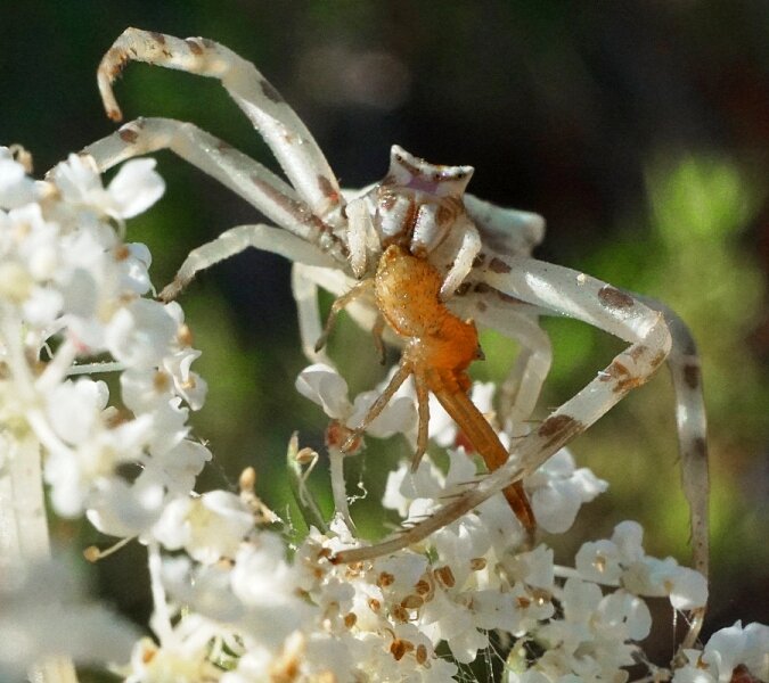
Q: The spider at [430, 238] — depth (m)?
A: 0.045
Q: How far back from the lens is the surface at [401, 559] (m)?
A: 0.038
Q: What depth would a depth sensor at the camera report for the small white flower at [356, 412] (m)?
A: 0.042
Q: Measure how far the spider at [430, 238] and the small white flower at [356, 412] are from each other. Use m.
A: 0.005
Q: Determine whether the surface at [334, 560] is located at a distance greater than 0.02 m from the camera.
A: Yes.
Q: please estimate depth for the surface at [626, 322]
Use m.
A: 0.044
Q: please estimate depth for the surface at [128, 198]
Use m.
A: 0.034
